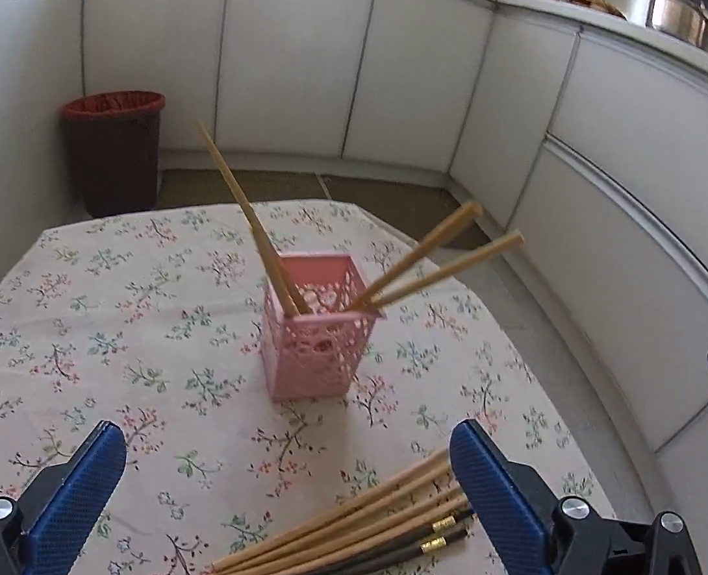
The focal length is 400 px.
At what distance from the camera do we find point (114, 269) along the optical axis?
386 millimetres

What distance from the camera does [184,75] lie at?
935 millimetres

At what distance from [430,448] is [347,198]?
38.88 inches

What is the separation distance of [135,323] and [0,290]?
0.624ft

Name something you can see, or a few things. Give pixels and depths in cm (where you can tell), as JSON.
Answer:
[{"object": "pink lattice holder", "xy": [312, 331], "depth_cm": 27.1}, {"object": "red liner", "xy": [119, 104]}, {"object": "floral tablecloth", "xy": [95, 346], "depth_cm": 30.8}]

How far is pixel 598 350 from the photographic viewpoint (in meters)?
0.790

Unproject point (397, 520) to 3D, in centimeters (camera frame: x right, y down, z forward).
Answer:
(3.7, 16.9, 25.7)

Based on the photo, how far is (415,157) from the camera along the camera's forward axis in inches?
52.01

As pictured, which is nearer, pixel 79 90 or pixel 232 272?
pixel 232 272

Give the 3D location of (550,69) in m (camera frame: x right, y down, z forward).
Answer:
(0.542, -0.575, 0.856)

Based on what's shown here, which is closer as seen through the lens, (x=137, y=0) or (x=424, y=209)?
(x=137, y=0)

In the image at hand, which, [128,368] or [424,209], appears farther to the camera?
[424,209]

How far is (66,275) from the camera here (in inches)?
14.22

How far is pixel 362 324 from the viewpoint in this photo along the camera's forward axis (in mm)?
283

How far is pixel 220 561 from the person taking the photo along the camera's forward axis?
20.3cm

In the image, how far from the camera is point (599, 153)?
76.1 cm

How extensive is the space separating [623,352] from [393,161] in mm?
933

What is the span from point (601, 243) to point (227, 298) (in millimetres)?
809
